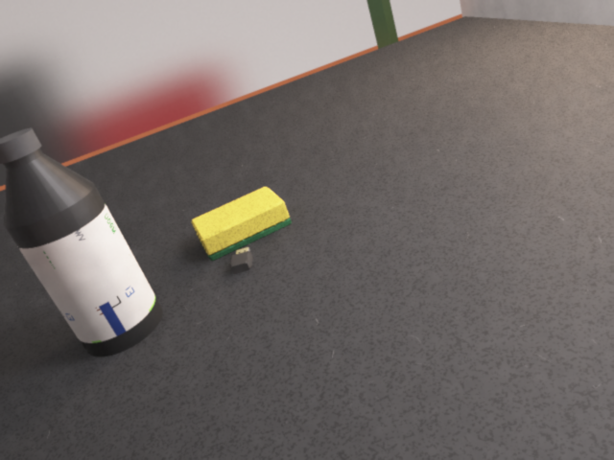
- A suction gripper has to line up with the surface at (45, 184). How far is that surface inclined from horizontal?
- About 59 degrees
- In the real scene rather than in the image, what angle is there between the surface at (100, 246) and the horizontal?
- About 90 degrees
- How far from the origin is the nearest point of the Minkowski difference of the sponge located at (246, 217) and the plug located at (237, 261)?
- About 0.014 metres
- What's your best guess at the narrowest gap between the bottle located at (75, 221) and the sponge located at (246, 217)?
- About 0.065 metres
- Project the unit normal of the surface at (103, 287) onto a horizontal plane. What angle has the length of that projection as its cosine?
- About 0 degrees
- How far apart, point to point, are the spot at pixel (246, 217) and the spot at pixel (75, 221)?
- About 0.166 metres
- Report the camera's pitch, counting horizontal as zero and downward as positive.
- About 27 degrees
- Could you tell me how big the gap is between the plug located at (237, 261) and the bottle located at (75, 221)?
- About 0.067 metres
